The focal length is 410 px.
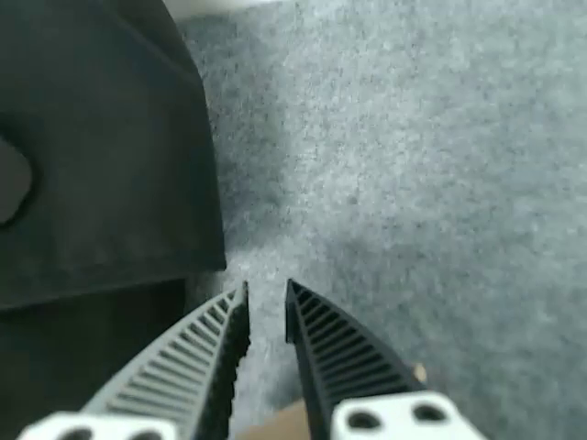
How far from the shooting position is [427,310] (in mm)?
173

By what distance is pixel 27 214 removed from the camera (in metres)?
0.120

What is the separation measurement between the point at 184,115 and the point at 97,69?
0.114 ft

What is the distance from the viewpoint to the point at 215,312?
0.111 meters

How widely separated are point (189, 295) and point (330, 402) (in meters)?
0.140

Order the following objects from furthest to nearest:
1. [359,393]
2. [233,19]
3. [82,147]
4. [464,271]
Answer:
[233,19] > [464,271] > [82,147] > [359,393]

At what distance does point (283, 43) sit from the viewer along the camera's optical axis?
9.43 inches

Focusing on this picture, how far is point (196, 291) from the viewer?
8.15 inches

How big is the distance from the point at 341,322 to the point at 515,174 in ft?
0.395

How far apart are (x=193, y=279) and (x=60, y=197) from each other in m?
0.093

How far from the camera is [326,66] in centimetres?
22.6

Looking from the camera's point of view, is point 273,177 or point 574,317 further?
point 273,177

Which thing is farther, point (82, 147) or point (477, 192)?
point (477, 192)

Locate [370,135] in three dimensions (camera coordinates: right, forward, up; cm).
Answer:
(3.9, 20.5, 4.3)

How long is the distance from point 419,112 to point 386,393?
153mm

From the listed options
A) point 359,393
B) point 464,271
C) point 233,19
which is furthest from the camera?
point 233,19

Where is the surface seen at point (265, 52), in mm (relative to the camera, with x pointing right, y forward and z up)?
(-15, 241, 98)

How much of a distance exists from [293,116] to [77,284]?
0.458 ft

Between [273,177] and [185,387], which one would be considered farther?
[273,177]

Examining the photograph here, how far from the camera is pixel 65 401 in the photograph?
137mm

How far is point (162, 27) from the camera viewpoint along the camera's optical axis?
0.178m

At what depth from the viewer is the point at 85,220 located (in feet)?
0.425

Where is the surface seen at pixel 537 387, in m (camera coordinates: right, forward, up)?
(0.091, 0.154, -0.062)
